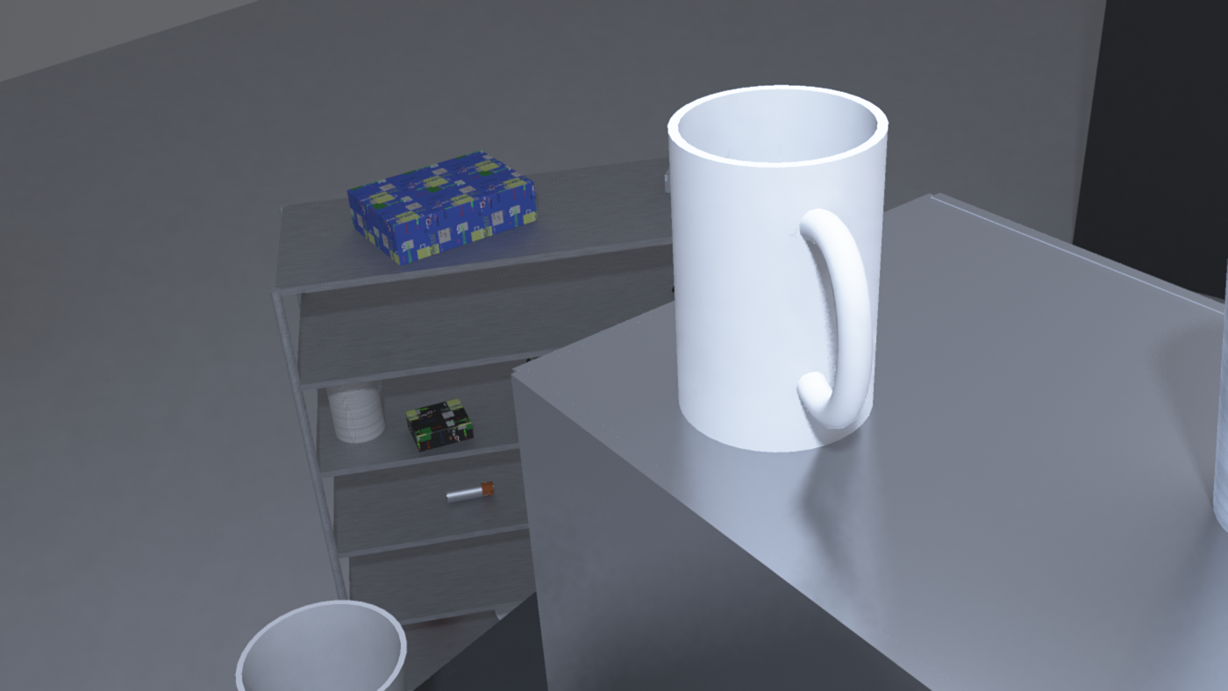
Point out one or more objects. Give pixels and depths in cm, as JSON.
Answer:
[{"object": "mug", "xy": [775, 263], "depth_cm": 38.4}]

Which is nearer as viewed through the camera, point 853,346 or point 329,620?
point 853,346

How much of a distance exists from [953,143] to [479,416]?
2.314 m

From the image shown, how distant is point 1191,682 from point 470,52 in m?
4.594

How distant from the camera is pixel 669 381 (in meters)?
0.460

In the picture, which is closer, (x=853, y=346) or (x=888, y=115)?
(x=853, y=346)

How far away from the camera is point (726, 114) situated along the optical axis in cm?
42.4

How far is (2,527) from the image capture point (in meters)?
2.442

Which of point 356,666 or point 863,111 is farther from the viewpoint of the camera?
point 356,666

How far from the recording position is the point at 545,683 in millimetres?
763

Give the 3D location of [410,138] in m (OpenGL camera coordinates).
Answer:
(-0.633, 0.647, -4.027)

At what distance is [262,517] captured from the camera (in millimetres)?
2421

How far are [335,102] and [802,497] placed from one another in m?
4.163

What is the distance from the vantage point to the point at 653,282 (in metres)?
1.890

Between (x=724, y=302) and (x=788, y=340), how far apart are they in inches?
0.91

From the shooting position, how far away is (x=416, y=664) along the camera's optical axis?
2.058 m

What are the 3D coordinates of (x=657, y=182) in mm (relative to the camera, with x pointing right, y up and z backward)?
(62, 232, -1843)

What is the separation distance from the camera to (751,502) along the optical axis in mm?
398
